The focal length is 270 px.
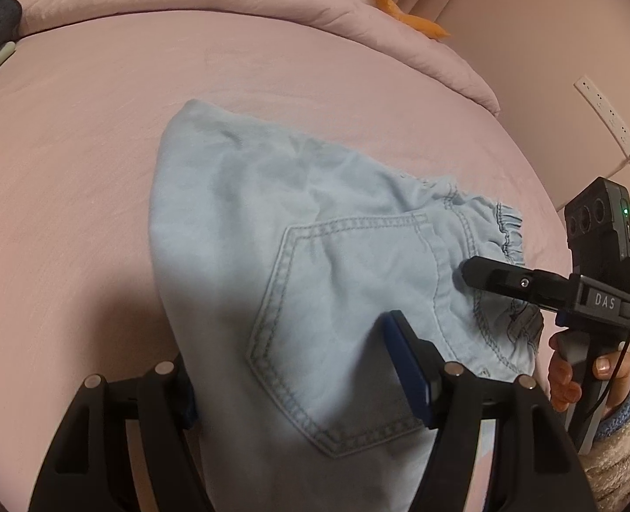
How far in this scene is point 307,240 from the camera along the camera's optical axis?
133 millimetres

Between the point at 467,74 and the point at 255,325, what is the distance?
0.766m

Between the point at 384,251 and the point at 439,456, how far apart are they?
11.7 centimetres

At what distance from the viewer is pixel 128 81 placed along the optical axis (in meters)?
0.139

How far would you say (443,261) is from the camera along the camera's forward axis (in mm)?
168

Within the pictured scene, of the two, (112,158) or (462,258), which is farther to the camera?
(462,258)

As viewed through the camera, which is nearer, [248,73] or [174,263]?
[174,263]

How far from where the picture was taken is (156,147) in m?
0.129

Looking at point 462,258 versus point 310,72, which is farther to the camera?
point 310,72

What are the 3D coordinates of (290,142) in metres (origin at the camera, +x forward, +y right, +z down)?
(0.164, -0.016, -0.074)

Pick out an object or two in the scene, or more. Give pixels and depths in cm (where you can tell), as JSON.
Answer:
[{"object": "rumpled pink duvet", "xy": [225, 8]}, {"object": "pants", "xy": [313, 276], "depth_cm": 12.6}, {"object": "pink bed sheet", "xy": [72, 178]}]

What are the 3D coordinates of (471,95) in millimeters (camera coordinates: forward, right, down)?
(538, 424, -427)

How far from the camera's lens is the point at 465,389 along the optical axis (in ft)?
0.212

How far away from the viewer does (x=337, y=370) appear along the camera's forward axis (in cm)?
11.3

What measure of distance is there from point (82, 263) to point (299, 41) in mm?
351

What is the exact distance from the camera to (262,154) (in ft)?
0.486

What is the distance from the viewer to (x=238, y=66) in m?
0.196

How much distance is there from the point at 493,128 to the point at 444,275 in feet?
1.966
